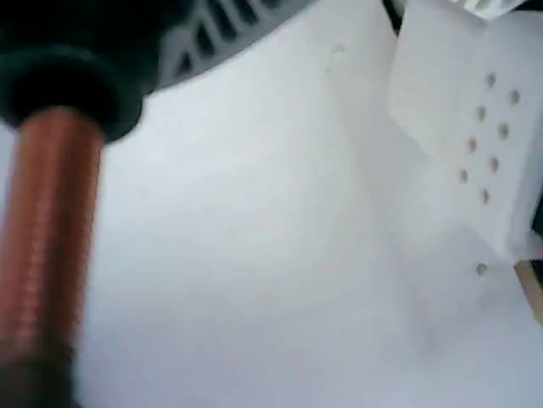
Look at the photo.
What's the 3D distance the spot at pixel (324, 123) to the spot at pixel (286, 116)? Tell me briefly.
Answer:
I'd say 1.5 inches.
Estimate depth: the spot at pixel (324, 123). Tell me briefly.
Answer:
The depth is 14.9 inches.
i need the depth for the spot at pixel (286, 116)
Tell me briefly.
Answer:
I'd estimate 14.9 inches.
How far away does the spot at pixel (314, 101) sit from the point where this was shot? Tell me briefly.
Answer:
15.0 inches.
